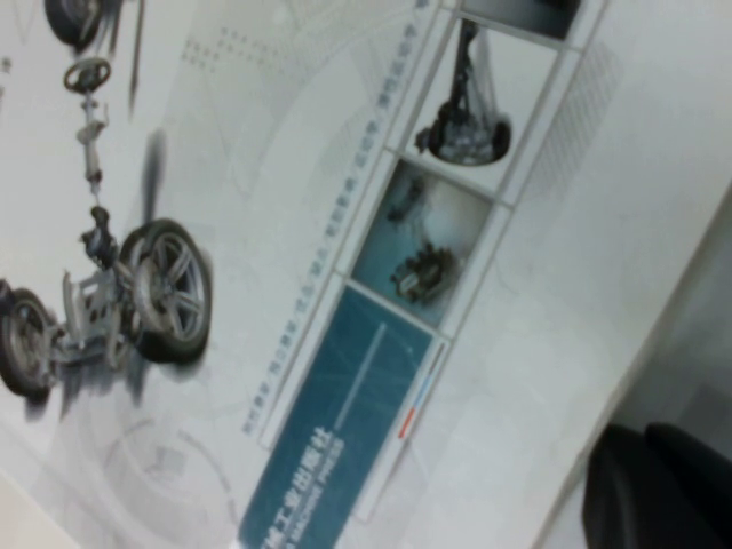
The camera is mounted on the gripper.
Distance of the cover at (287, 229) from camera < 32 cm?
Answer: Yes
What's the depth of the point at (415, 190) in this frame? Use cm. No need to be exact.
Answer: 13
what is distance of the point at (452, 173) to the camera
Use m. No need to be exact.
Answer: 0.13
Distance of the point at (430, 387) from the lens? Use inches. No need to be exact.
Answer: 5
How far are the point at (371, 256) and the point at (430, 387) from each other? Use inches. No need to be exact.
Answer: 1
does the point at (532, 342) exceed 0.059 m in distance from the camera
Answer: Yes
